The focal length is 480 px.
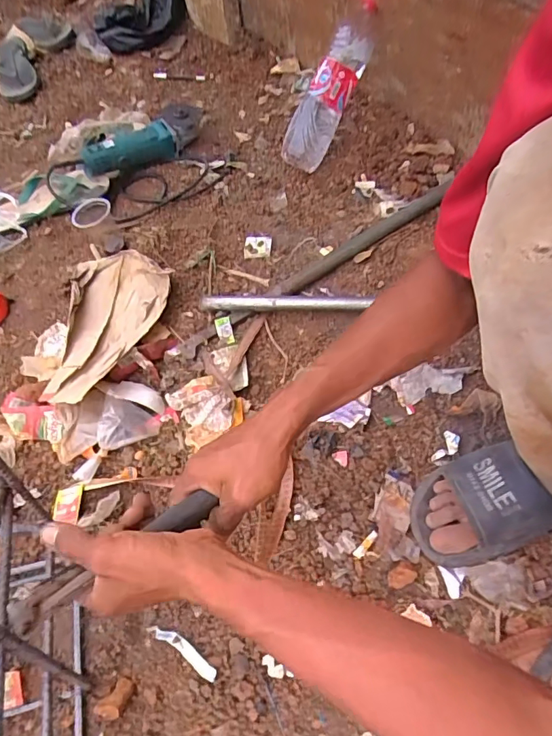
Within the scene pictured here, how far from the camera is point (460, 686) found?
265 millimetres

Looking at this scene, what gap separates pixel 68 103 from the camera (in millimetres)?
1239

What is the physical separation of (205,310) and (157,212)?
1.031 ft

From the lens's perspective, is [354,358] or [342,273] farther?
[342,273]

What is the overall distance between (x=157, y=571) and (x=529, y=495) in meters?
0.404

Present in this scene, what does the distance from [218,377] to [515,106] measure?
0.539 m

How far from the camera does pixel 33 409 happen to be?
0.740 meters

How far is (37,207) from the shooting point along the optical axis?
0.982m

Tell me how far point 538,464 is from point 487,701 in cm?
24.1

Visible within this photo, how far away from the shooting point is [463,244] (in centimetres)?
36.3

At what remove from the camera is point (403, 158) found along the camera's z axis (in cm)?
95.8

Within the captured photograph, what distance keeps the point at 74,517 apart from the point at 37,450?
13.6cm

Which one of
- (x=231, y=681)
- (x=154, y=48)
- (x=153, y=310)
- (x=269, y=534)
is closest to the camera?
(x=231, y=681)

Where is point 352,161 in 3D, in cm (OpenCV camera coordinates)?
(15.9, -42.9, 99.0)

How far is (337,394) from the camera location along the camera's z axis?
415 millimetres

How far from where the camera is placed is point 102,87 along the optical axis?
4.192ft

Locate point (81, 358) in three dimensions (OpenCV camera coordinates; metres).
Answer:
(-0.305, -0.015, 0.757)

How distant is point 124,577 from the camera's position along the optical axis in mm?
333

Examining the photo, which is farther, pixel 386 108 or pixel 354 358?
pixel 386 108

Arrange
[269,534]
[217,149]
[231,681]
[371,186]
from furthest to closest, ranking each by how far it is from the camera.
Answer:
[217,149], [371,186], [269,534], [231,681]

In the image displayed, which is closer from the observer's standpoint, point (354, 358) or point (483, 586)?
point (354, 358)

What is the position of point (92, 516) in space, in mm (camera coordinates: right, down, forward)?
(-236, 192, 620)

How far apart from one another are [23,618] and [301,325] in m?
0.516
